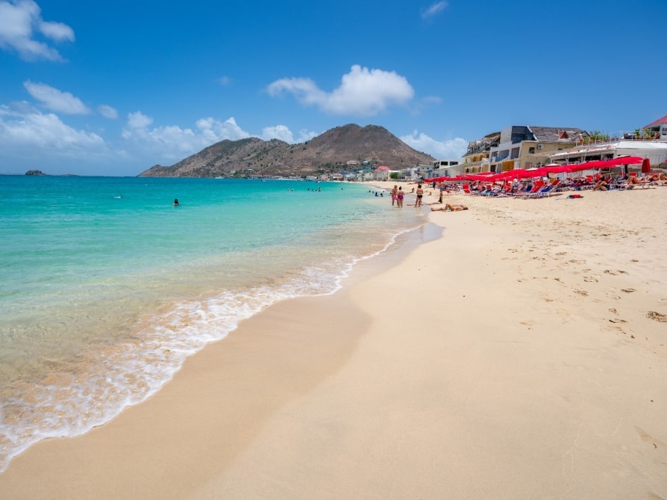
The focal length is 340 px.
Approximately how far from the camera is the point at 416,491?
2.20m

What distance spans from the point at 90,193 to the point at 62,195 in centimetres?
542

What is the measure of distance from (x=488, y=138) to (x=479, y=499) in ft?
252

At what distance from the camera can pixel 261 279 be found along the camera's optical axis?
727 centimetres

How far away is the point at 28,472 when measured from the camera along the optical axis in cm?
230

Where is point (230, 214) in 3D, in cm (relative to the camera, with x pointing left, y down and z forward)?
(697, -238, 2307)

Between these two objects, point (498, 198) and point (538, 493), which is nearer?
point (538, 493)

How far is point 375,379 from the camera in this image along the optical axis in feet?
11.3

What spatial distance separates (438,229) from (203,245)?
951 centimetres

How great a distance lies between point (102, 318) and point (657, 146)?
42.9 meters

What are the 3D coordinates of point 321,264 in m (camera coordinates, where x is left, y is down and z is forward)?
(0.31, 0.37, 8.71)

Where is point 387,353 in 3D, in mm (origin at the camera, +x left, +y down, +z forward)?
(-616, 1188, 3996)

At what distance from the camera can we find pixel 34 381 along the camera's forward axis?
3381mm

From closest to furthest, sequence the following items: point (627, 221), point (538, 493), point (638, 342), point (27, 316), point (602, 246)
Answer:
point (538, 493)
point (638, 342)
point (27, 316)
point (602, 246)
point (627, 221)

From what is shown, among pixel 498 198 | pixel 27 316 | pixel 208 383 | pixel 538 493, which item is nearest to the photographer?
pixel 538 493

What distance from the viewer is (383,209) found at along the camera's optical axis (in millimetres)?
27391

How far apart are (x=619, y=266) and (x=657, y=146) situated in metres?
35.1

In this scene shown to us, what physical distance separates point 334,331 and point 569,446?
269cm

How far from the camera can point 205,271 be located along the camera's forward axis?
783 centimetres

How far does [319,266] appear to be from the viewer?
8461 mm

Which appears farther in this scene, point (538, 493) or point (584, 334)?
point (584, 334)

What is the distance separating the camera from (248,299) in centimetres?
593

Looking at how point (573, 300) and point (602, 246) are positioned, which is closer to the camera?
point (573, 300)
